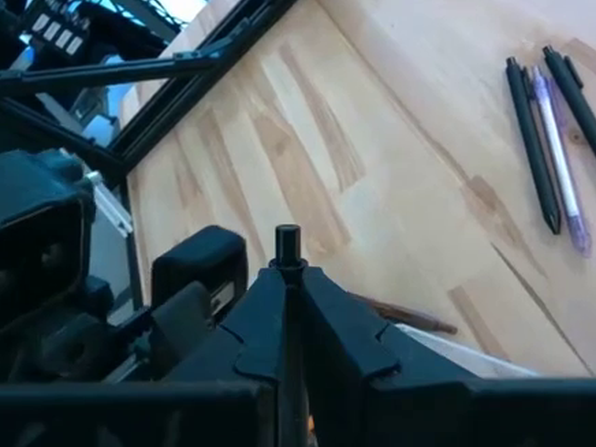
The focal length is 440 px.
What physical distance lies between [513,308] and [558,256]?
0.043 m

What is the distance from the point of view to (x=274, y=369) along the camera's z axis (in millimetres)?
62

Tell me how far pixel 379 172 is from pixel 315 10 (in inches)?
9.90

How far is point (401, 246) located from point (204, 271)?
21.8 cm

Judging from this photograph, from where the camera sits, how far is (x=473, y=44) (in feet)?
1.271

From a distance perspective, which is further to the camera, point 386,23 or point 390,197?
point 386,23

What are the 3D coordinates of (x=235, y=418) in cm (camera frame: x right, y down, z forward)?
(-0.5, 1.5, 3.4)

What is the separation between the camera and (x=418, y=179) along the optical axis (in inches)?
14.82

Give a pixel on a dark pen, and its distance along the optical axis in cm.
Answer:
(287, 246), 10.8 cm

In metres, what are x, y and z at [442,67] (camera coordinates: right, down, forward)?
(0.125, -0.136, 0.399)

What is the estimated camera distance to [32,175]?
0.434ft

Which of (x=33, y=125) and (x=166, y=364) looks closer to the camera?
(x=166, y=364)

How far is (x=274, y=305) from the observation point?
0.084m

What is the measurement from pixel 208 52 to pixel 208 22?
0.398 ft

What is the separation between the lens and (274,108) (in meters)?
0.517

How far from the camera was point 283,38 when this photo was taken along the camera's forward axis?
1.799 ft

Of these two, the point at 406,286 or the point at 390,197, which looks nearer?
the point at 406,286

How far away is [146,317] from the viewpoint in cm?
17.2
